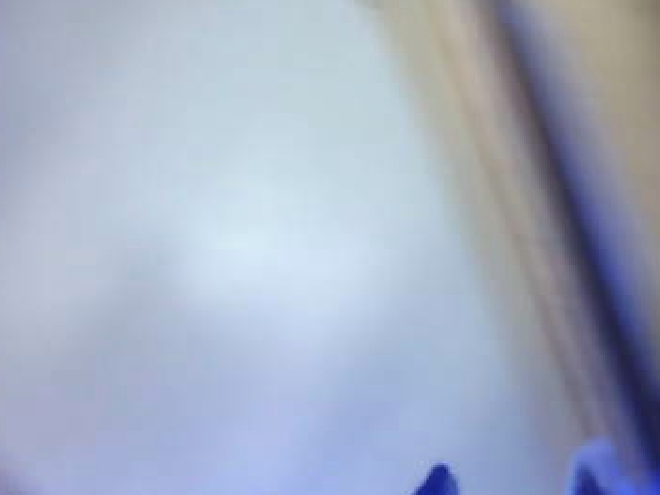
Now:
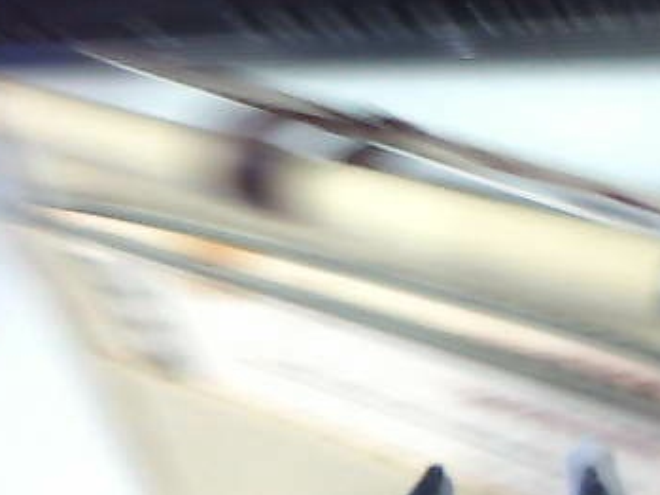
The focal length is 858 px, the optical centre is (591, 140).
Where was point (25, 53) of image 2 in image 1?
out of view
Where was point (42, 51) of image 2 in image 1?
out of view
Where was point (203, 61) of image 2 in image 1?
out of view
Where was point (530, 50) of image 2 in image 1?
out of view
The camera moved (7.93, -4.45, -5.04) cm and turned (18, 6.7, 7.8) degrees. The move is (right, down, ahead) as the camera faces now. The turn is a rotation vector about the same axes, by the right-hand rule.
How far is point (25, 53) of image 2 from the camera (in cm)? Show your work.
In image 1: out of view, so can't triangulate
Depth ≈ 42.1 cm
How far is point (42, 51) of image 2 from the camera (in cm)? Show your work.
In image 1: out of view, so can't triangulate
Depth ≈ 41.6 cm
